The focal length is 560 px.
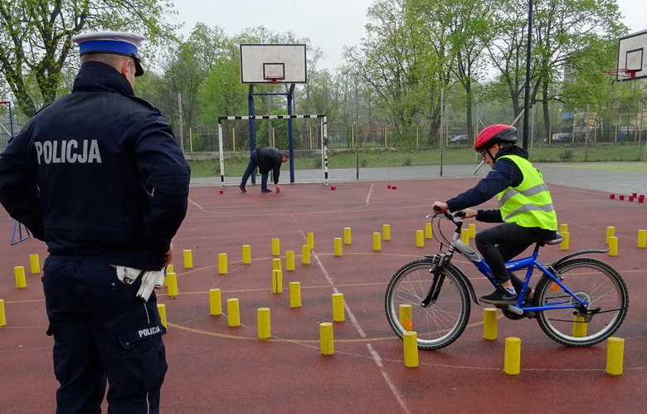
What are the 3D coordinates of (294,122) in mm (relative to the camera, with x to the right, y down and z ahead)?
(-1887, -5580, 36625)

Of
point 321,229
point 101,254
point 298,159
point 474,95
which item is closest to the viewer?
point 101,254

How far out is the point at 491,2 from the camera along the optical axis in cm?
4234

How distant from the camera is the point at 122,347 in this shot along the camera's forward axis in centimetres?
255

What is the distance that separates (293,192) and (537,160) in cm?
2102

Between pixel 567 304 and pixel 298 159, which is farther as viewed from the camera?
pixel 298 159

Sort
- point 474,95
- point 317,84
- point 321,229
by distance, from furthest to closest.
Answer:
point 317,84 → point 474,95 → point 321,229

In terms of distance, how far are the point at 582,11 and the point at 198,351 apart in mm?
43765

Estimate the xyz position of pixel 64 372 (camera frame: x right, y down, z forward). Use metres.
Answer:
(-1.25, 0.80, 2.68)

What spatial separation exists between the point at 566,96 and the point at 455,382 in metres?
41.3

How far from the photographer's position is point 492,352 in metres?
4.59

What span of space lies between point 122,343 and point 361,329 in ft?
9.69

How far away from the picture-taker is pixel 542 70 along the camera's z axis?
1624 inches

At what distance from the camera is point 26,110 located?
23.7m

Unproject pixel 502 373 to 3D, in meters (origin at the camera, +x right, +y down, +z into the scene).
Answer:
(1.35, 1.25, 4.18)

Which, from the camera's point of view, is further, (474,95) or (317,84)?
(317,84)

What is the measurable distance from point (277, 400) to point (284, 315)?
6.01 feet

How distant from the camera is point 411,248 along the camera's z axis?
8.95 meters

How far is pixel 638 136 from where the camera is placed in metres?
45.6

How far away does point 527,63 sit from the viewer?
24250 millimetres

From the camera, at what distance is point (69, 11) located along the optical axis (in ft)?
81.0

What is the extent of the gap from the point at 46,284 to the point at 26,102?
24.2m
